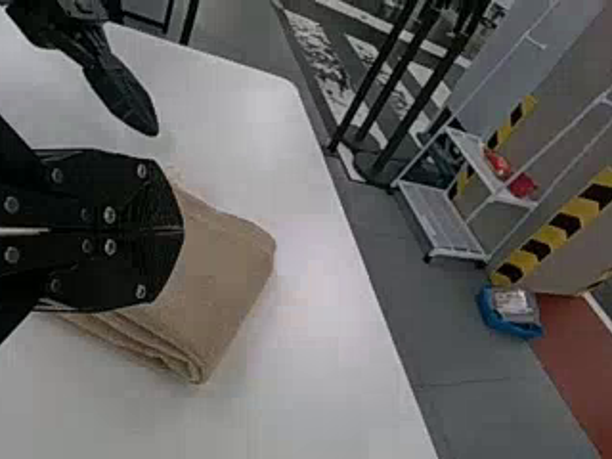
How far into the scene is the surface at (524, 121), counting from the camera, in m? 2.15
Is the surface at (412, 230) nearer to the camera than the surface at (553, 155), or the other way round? surface at (553, 155)
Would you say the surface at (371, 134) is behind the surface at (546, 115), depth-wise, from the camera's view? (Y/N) Y.
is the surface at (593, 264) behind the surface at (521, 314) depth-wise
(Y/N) Y.
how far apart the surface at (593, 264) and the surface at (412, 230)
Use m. 1.04
